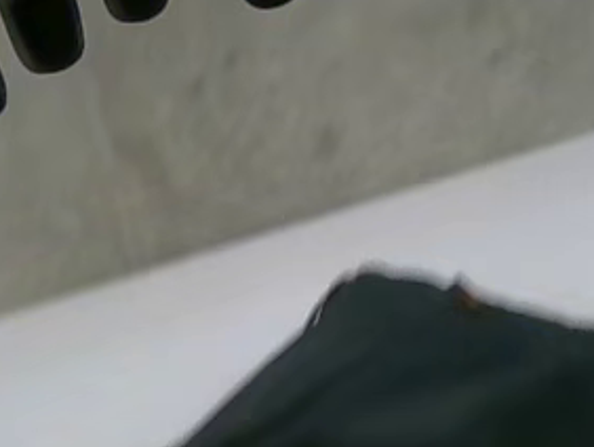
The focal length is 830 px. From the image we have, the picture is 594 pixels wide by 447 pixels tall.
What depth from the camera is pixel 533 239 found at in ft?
2.278

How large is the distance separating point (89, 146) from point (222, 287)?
0.563ft

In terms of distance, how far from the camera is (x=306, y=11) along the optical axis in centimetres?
78.3

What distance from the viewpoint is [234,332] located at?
0.634 meters

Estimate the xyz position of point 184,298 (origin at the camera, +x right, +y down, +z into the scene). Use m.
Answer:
(-0.097, 0.065, 0.706)

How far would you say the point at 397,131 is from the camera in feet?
2.760

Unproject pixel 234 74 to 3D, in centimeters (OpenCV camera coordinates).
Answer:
(-5.7, -13.4, 76.8)

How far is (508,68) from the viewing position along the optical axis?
876 mm

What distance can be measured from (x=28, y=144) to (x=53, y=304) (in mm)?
142

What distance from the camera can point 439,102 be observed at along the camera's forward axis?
33.57 inches

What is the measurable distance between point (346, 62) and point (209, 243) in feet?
0.713

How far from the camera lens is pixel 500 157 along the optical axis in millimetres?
892

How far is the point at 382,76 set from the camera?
82.4 centimetres

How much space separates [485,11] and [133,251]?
1.396 feet

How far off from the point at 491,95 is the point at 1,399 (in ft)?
1.862

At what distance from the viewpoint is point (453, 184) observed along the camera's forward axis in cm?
84.5

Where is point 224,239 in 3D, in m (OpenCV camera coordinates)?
(-0.069, 0.016, 0.792)

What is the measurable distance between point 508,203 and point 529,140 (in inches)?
5.98
